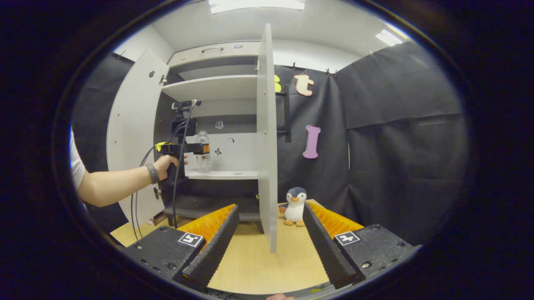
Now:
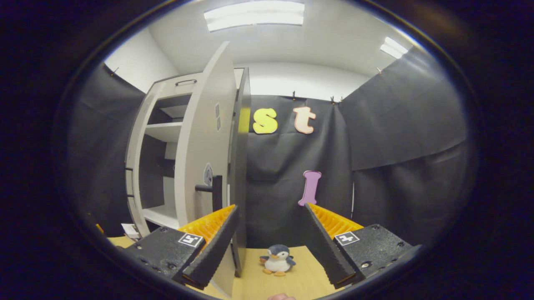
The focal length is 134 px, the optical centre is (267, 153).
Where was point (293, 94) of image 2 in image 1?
[294, 64]
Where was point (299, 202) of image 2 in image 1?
[304, 154]
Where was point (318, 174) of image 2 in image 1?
[318, 129]
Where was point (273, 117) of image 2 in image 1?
[277, 82]
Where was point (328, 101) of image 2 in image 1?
[324, 72]
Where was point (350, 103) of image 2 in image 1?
[343, 74]
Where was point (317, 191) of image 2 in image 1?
[318, 144]
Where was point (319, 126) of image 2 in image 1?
[317, 90]
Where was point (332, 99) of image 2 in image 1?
[327, 70]
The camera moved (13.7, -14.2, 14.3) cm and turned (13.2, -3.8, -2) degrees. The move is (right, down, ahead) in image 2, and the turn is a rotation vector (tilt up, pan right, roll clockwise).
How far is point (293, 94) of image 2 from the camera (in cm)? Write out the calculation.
In image 1: (294, 64)
Lens distortion: too large to triangulate
Depth by eye ≈ 113.3 cm
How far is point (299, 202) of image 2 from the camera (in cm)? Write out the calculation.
In image 1: (304, 154)
Lens distortion: too large to triangulate
Depth by eye ≈ 90.0 cm
